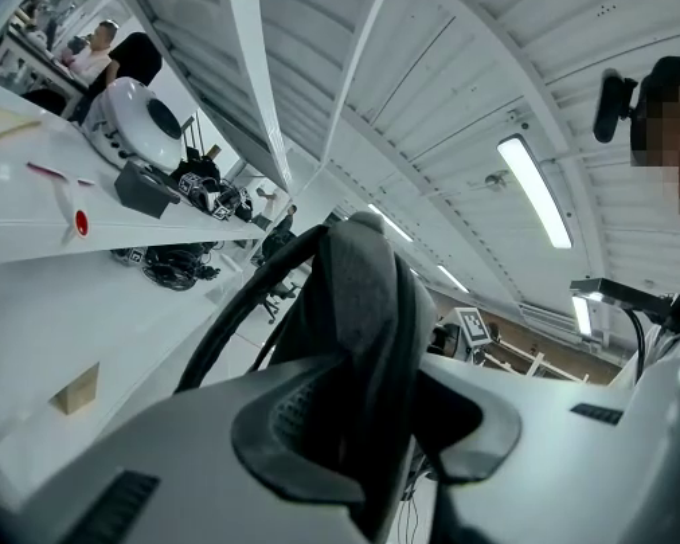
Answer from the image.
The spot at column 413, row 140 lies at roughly 2.1 metres from the camera.
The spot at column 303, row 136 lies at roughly 1.5 metres from the camera.
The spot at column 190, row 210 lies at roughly 0.7 metres from the camera.
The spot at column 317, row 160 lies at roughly 1.7 metres from the camera.
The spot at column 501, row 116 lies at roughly 1.0 metres from the camera.
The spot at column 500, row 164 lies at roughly 1.5 metres from the camera.
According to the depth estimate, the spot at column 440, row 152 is 2.0 metres from the camera.
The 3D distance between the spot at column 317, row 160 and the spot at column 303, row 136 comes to 0.3 metres.
